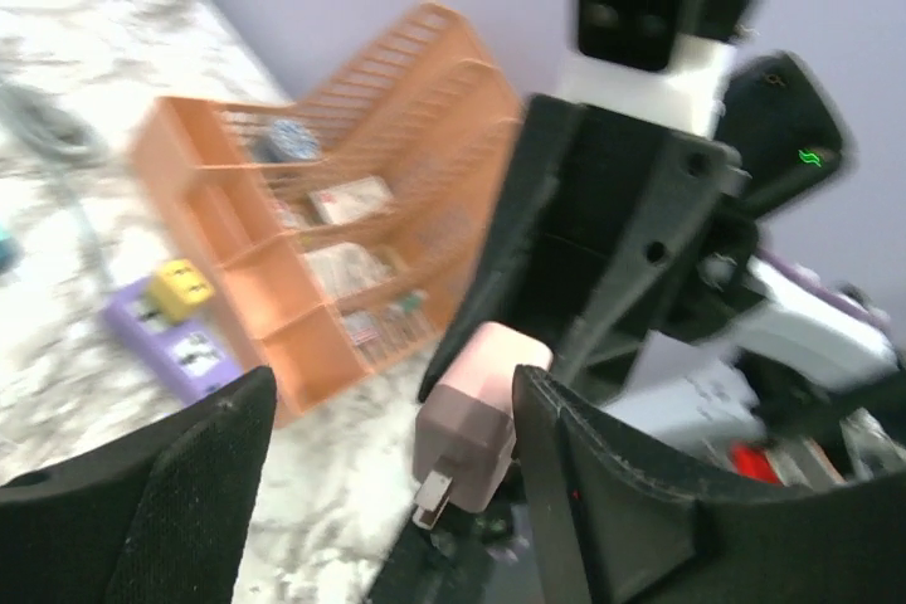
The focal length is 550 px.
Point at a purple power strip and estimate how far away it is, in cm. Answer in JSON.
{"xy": [180, 351], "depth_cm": 46.4}
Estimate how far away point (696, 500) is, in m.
0.056
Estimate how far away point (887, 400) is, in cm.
43.9
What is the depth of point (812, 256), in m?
0.672
